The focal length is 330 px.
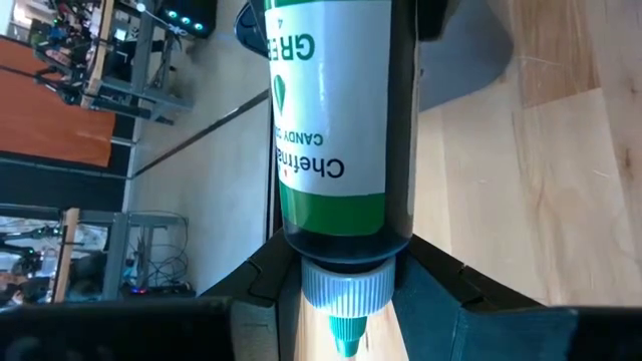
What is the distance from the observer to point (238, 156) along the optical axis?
228.7 cm

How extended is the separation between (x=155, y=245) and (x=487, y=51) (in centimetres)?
350.1

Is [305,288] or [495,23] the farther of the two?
[495,23]

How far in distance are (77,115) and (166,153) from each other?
4.029 ft

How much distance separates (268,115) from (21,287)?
2276mm

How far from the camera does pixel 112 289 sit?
2.375 meters

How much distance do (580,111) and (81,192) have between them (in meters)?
4.809

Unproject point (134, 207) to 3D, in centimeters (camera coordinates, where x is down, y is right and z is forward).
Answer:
(30.3, -240.8, 413.3)

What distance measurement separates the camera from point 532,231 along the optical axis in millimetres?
185

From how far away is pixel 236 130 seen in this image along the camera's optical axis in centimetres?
238.7

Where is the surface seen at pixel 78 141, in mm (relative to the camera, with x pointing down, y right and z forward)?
(-493, -2896, 3812)

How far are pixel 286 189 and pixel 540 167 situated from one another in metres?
0.175

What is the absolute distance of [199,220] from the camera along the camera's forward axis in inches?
102.45

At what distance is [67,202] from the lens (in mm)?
3811

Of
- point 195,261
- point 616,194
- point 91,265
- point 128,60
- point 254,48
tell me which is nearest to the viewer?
point 616,194

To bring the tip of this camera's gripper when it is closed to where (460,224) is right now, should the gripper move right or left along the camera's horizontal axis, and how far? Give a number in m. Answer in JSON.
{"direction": "right", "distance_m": 0.082}

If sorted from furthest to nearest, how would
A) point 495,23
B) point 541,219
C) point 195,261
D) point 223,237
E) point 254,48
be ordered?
point 195,261, point 223,237, point 254,48, point 495,23, point 541,219

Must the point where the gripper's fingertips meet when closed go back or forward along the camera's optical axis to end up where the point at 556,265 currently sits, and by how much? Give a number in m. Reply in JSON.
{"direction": "forward", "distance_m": 0.064}

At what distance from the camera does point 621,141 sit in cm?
16.2

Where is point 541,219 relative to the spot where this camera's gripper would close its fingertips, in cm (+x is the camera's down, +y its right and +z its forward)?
(0.1, 11.4, 7.3)

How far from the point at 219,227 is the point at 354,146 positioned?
94.79 inches

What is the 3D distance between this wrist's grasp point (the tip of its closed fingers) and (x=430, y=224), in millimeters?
141

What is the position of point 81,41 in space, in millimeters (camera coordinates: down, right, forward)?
(-1306, -2221, 2957)

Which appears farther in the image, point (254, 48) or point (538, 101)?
point (254, 48)

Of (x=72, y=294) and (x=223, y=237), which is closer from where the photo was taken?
(x=223, y=237)

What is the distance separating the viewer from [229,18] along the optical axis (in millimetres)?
2926

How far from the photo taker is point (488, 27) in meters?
0.223
